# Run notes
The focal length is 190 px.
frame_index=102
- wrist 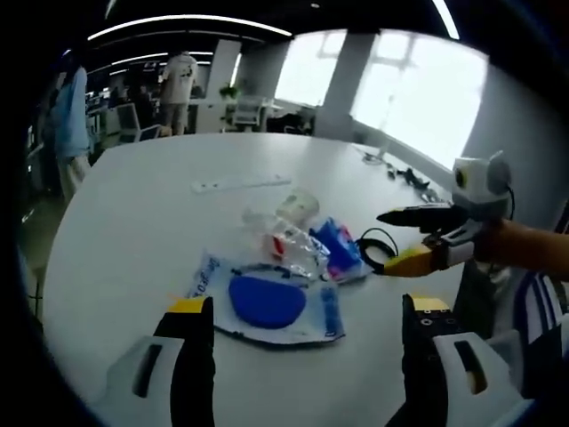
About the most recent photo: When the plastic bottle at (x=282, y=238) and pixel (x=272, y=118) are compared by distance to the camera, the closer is the plastic bottle at (x=282, y=238).
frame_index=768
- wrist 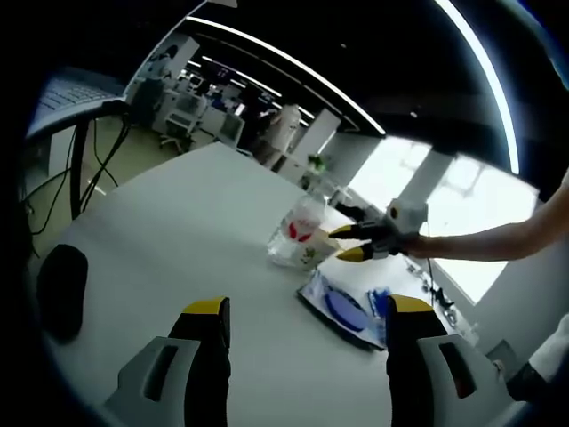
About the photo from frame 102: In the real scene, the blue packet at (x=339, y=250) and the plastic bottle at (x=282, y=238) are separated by 10.6 cm, point to point.
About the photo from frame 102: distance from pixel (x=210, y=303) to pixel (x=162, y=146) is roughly 82.1 cm
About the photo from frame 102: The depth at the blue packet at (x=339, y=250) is 33.2 cm.
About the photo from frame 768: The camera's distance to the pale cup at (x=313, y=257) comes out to 37.9 cm.
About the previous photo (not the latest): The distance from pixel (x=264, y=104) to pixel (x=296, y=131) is 107.8 cm.
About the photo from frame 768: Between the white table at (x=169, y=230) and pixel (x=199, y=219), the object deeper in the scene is pixel (x=199, y=219).
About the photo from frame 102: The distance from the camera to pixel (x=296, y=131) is 241.2 cm.
